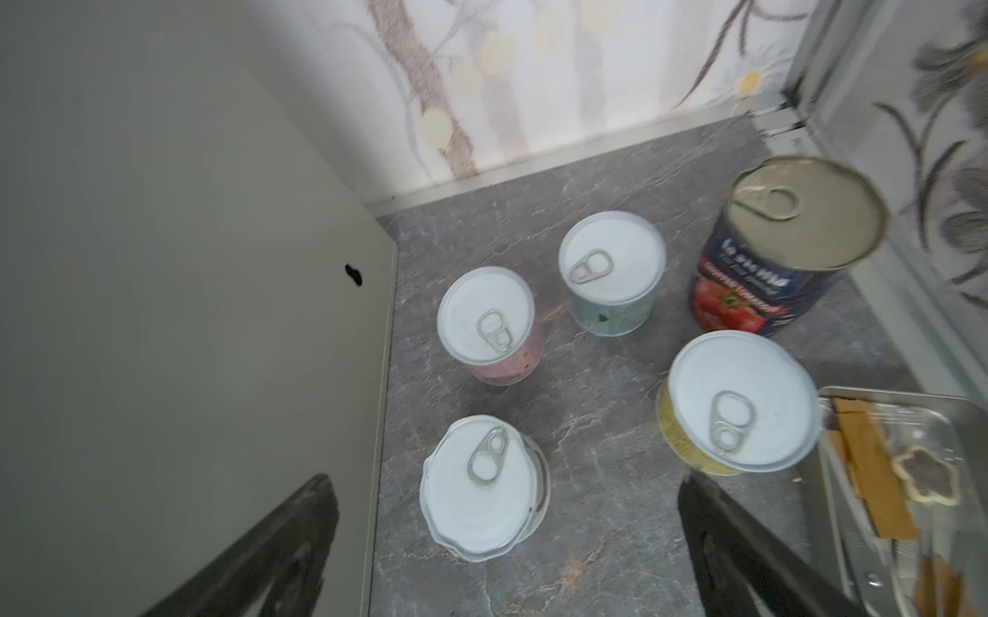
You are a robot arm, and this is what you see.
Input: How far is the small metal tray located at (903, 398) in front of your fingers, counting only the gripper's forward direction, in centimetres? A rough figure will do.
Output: 10 cm.
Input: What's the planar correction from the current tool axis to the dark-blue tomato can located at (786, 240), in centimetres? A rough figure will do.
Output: 15 cm right, 3 cm up.
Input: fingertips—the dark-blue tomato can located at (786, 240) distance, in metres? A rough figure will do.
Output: 0.19 m.
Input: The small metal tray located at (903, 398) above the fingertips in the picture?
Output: Yep.
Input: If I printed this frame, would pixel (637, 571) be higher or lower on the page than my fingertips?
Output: Lower.
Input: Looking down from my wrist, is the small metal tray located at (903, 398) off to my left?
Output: Nope.
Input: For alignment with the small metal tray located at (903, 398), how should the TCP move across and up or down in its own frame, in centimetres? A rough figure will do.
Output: 25 cm right, 7 cm down.
